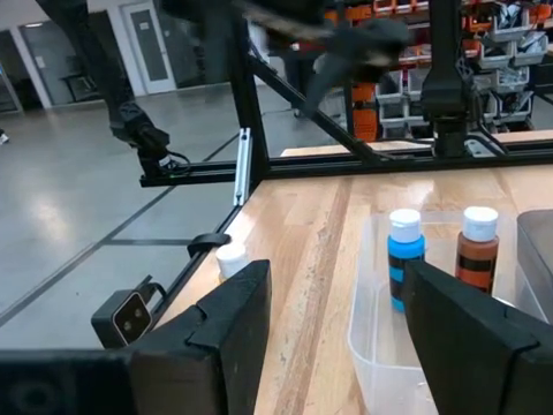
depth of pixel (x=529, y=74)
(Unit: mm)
about 1905 millimeters
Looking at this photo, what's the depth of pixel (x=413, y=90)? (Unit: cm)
about 211.2 centimeters
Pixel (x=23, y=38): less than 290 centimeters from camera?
no
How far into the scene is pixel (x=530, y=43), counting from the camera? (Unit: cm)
about 182.2 centimeters
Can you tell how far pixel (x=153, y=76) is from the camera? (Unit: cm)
about 545.7 centimeters
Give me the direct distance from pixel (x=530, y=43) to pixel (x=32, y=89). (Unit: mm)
about 6050 millimeters
